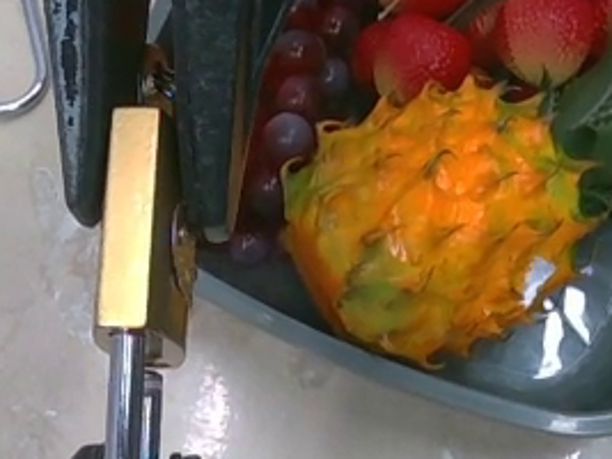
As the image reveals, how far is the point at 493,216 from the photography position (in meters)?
0.31

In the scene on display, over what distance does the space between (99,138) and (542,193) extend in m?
0.22

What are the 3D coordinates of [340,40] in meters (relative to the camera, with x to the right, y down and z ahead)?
(0.014, -0.082, 0.406)

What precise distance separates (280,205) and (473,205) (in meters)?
0.08

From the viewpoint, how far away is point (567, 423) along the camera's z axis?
32.3cm

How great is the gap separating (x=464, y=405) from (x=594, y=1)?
0.562 feet

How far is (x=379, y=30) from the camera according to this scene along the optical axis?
39.6 centimetres

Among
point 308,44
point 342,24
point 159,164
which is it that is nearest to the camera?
point 159,164

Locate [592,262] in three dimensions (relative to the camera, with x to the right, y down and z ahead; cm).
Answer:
(12.0, 1.5, 39.5)

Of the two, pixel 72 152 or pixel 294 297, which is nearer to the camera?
pixel 72 152

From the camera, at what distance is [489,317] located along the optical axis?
33.1 cm

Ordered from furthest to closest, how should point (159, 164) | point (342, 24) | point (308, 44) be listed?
point (342, 24), point (308, 44), point (159, 164)

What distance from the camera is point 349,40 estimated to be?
408 millimetres

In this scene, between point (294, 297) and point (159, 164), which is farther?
point (294, 297)

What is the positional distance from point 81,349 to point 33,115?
4.82 inches

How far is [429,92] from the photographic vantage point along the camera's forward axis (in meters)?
0.35

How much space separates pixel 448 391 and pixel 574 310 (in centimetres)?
9.3

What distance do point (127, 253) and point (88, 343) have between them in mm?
291

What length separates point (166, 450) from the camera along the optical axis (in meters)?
0.38

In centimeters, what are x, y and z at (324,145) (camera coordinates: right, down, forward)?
(0.6, -3.1, 34.8)

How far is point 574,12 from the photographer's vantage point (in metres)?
0.36

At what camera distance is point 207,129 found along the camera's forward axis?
0.12m
